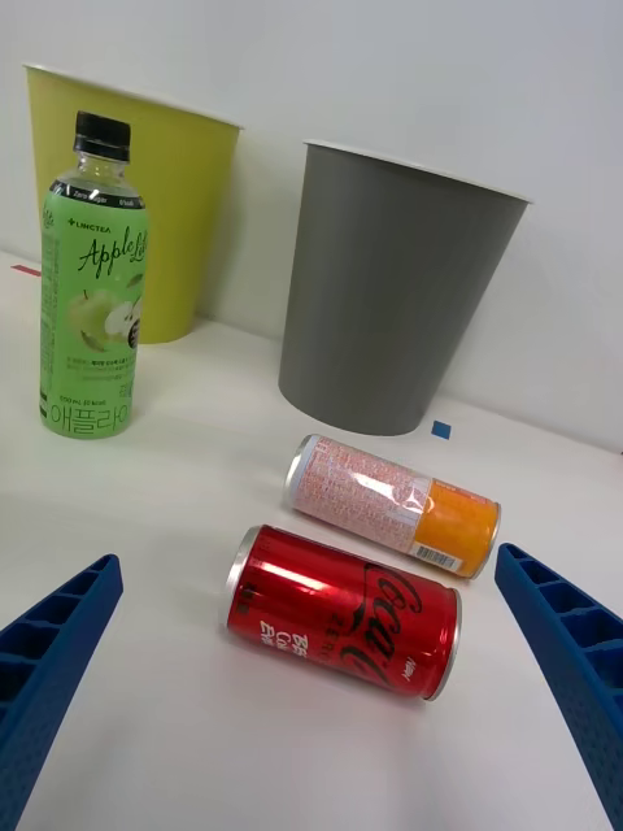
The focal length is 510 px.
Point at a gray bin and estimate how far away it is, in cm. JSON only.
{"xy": [383, 281], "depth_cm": 40.6}
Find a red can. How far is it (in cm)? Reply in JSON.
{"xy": [396, 630], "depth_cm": 22.1}
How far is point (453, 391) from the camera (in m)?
0.621
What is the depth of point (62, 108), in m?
0.426
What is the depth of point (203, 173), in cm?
48.9
